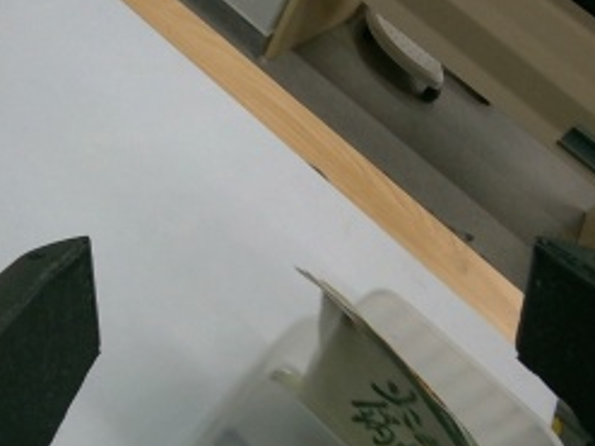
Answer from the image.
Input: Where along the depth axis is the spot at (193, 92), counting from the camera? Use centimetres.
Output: Approximately 43 cm.
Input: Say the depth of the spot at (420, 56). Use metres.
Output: 1.83 m or so.
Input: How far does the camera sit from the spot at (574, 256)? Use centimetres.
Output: Depth: 9 cm.
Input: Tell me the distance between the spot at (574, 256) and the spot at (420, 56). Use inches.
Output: Best guess: 74 in.
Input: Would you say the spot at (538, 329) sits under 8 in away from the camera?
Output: yes
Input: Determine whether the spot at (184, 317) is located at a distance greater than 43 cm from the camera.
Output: no
